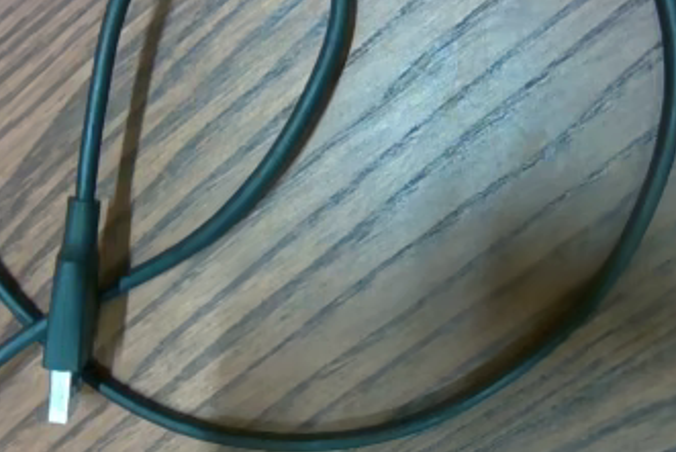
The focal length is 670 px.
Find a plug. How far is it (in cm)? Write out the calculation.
Pixel: (72, 315)
Opposite edges: (57, 423), (88, 202)
Size in the image = √((88 - 57)² + (423 - 202)²) = 223 px
Actual size ≈ 5.1 cm
Distance = focal length · actual size / size in the image = 670 · 5.1 / 223 = 15.3 cm
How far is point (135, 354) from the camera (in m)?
0.157
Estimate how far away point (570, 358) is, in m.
0.138
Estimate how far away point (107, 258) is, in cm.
15.6
